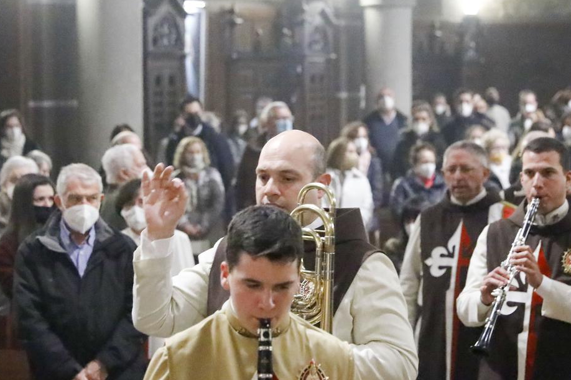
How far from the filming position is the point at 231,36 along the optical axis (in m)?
22.0

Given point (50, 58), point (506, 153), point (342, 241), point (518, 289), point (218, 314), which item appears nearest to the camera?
point (218, 314)

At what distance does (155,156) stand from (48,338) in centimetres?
1193

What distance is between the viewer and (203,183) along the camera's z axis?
38.0 feet

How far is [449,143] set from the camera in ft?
63.7

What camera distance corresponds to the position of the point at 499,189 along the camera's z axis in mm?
8582

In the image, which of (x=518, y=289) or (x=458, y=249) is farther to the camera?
(x=458, y=249)

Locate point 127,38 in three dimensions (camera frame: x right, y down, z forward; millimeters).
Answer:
(-1612, -1550, 16730)

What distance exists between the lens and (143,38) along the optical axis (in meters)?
18.4

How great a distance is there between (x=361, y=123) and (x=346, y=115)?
830cm

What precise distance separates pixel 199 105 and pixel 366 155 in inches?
107

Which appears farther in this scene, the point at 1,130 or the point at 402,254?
the point at 1,130

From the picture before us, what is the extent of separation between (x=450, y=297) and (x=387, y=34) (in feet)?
54.2

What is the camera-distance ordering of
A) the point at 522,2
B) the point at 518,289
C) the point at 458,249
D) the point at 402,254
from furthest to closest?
the point at 522,2 → the point at 402,254 → the point at 458,249 → the point at 518,289

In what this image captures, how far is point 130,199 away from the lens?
28.1ft

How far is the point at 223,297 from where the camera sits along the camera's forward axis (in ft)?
15.1

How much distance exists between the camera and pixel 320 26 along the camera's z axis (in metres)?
22.8

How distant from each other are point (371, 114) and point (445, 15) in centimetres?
1129

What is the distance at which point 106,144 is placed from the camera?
1674 centimetres

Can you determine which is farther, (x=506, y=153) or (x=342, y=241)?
(x=506, y=153)

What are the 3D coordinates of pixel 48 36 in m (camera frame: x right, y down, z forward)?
(-2.47, -1.60, 17.14)

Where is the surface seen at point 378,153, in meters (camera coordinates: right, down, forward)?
(1.11, -0.44, 19.46)

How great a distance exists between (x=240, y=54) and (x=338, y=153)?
33.5ft
